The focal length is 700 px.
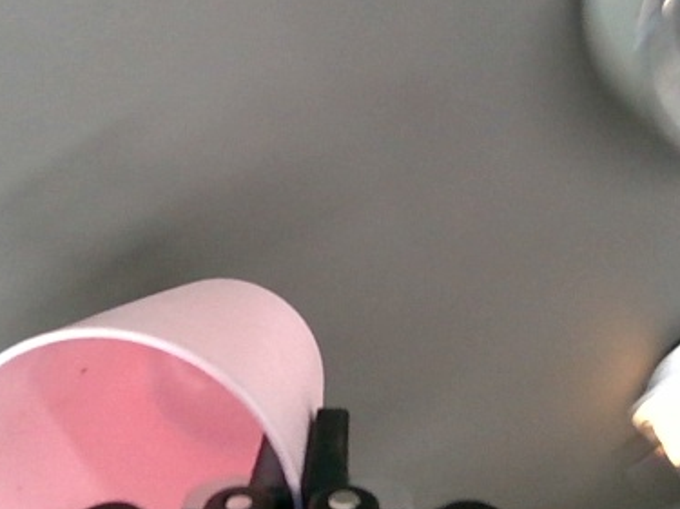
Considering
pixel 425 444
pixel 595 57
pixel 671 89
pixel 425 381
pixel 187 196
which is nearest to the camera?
pixel 671 89

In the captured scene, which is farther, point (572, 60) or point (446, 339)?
point (446, 339)

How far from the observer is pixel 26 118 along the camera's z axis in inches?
24.06

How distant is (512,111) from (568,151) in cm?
6.7

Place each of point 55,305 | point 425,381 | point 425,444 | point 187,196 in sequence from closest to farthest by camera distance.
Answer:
point 187,196 < point 55,305 < point 425,381 < point 425,444

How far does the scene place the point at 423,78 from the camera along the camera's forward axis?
0.593 meters

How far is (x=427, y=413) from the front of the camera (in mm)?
798

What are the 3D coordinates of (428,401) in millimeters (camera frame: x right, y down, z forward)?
(98, 162, 788)

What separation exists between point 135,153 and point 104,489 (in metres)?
0.496

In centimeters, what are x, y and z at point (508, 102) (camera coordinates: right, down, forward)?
(14.7, -13.3, 60.4)

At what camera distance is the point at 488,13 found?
1.847ft

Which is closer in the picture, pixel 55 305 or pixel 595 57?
pixel 595 57

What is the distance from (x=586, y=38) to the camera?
1.878 ft

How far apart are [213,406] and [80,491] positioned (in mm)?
50

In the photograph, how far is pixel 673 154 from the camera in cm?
63.0

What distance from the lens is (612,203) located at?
657 mm

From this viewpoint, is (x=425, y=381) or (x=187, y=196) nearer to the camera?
(x=187, y=196)

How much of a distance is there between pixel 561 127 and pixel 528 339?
238mm

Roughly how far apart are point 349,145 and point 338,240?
0.323ft

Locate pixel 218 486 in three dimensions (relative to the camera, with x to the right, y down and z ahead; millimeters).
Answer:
(-22, 42, 131)

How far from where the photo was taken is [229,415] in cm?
21.1

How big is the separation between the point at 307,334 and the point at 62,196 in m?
0.521

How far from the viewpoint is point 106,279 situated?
70.2 centimetres
